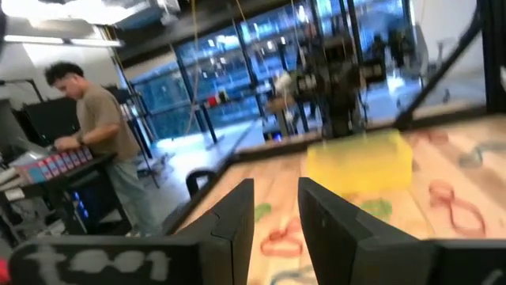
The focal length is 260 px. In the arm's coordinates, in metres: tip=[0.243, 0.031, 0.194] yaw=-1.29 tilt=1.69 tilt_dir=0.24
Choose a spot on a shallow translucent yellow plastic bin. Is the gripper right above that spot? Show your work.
Shallow translucent yellow plastic bin: pixel (360, 163)
Where the gripper would land: below the image
Gap right in the image ~ 0.148 m
Gap up in the image ~ 0.336 m
Image right, in the arm's axes = (cos(yaw), sin(yaw)) = (cos(-1.29), sin(-1.29)) = (0.277, -0.961)
Image up, in the arm's axes = (-sin(yaw), cos(yaw)) = (0.961, 0.277)
Move = gap right * image right + gap up * image up = 0.148 * (0.277, -0.961) + 0.336 * (0.961, 0.277) = (0.364, -0.049) m
Goal = tip + move = (0.243, 0.031) + (0.364, -0.049) = (0.607, -0.018) m
Length of the move = sqrt(0.364**2 + (-0.049)**2) = 0.367 m
Lined up (within 0.02 m)? 0.367 >= 0.02, so no
